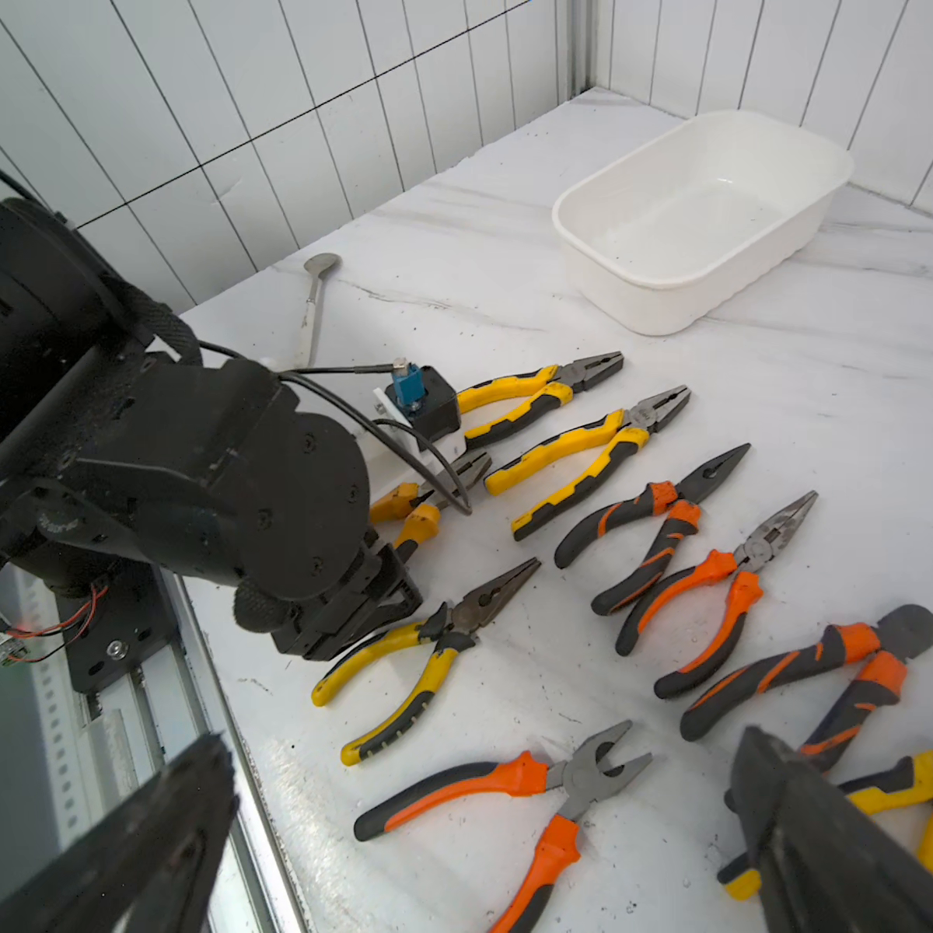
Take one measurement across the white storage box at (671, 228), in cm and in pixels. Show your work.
Physical size ~ 25.9 cm
Edge pixels: (579, 290), (813, 133)
Size in pixels = sqrt((813 - 579)**2 + (290 - 133)**2) = 282 px
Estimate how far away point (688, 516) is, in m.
0.345
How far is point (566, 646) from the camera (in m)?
0.328
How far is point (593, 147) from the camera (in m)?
0.648
